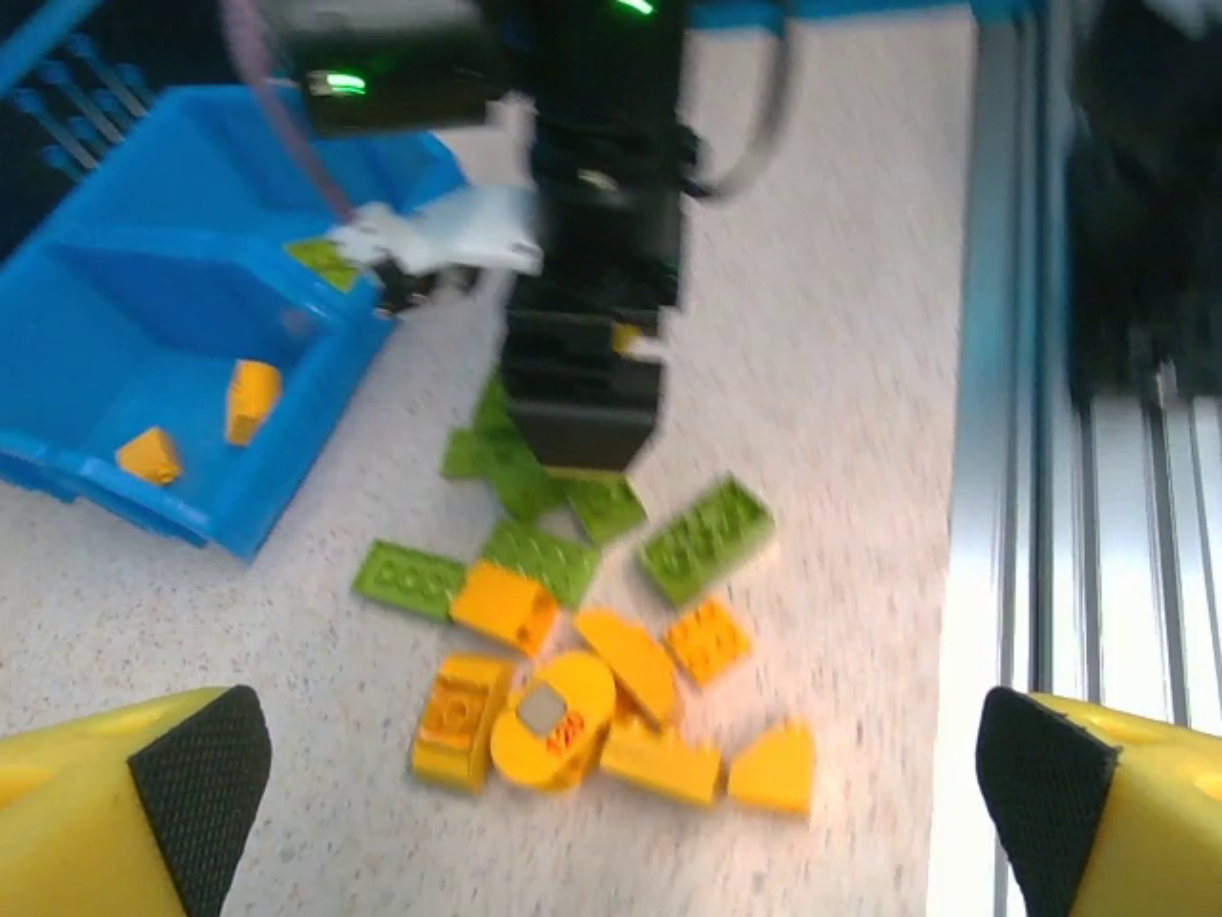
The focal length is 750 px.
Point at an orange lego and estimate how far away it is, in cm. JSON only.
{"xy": [503, 602], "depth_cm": 35.7}
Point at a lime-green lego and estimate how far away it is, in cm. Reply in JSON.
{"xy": [728, 524], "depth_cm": 35.8}
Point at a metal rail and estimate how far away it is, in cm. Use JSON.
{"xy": [1083, 583], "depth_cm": 32.7}
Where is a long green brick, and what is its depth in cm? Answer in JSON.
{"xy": [554, 562], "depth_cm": 38.6}
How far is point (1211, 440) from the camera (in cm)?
34.0
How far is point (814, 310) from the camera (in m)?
0.439
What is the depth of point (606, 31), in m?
0.218
